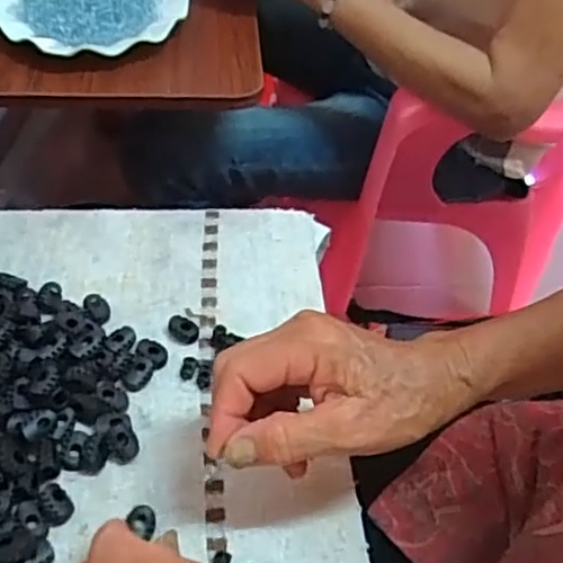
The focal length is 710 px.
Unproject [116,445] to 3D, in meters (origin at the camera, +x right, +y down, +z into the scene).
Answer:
(-0.099, 0.097, 0.426)

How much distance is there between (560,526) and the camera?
1.288 ft

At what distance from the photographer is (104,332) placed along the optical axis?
1.558 ft

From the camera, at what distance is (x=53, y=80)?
615 mm

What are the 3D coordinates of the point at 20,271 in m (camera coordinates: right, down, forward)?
(-0.186, -0.007, 0.502)

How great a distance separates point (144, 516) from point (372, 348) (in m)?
0.161

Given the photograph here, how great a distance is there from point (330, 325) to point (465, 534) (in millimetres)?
204

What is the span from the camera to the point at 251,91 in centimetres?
64.0

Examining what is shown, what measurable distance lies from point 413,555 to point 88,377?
236mm

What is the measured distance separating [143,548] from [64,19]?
50.7cm

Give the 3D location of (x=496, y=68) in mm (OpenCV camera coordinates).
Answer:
(193, -194, 643)

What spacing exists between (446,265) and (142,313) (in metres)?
0.777

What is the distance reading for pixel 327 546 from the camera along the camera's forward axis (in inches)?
15.87

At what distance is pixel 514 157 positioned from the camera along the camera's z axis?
840 millimetres

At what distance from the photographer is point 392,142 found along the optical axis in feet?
2.357

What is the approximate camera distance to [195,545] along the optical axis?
1.304 ft

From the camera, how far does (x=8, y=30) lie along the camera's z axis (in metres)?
0.631
